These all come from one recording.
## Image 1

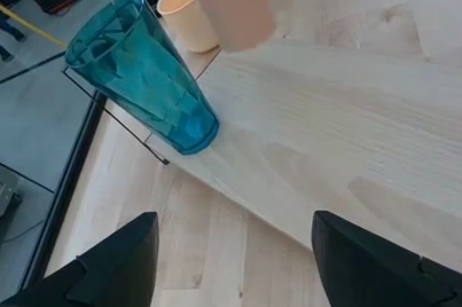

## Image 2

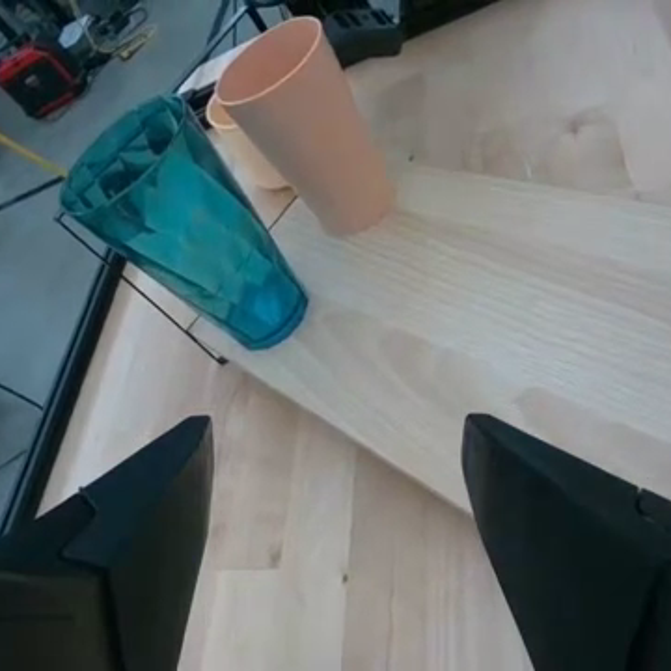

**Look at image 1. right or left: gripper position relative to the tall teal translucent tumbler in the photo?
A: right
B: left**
A: right

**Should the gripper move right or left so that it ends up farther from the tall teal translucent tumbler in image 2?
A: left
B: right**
B: right

